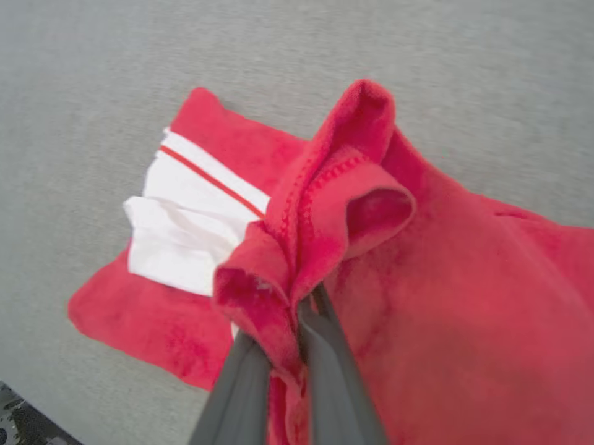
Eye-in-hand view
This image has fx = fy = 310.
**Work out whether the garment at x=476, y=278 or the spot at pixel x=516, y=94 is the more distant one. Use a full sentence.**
Of the pair the garment at x=476, y=278 and the spot at pixel x=516, y=94, the one farther out is the spot at pixel x=516, y=94.

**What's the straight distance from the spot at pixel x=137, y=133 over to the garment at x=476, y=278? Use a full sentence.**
The spot at pixel x=137, y=133 and the garment at x=476, y=278 are 0.225 m apart.

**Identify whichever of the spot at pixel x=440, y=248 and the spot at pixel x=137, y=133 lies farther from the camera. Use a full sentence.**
Between the spot at pixel x=440, y=248 and the spot at pixel x=137, y=133, the more distant from the lens is the spot at pixel x=137, y=133.

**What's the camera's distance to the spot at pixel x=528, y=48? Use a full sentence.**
The distance between the lens and the spot at pixel x=528, y=48 is 0.185 m.

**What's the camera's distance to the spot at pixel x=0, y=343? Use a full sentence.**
The spot at pixel x=0, y=343 lies at roughly 0.207 m from the camera.

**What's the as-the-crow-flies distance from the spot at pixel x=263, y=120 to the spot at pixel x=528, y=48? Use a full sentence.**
Measured in 3D, the distance from the spot at pixel x=263, y=120 to the spot at pixel x=528, y=48 is 0.167 m.

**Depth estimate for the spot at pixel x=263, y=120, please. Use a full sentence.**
From the look of it, the spot at pixel x=263, y=120 is 0.194 m from the camera.

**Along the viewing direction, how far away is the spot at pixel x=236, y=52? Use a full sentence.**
The camera depth at the spot at pixel x=236, y=52 is 0.212 m.

